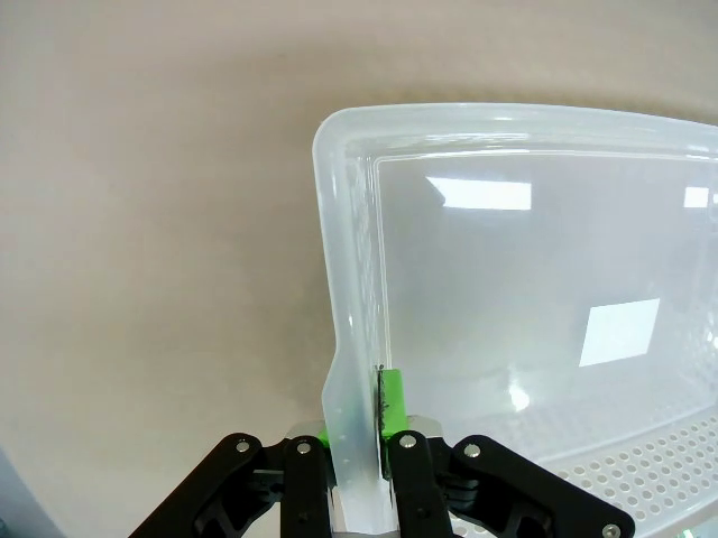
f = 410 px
camera to point (237, 367) distance pls
Answer in a sentence. Its depth is about 0.201 m.
For my depth test, please say which of point (275, 124) and point (315, 418) is the farther object. Answer in a sentence. Point (315, 418) is the more distant one.
What is the distance between the camera and point (66, 178)? Tell me briefly. About 0.164 m from the camera.
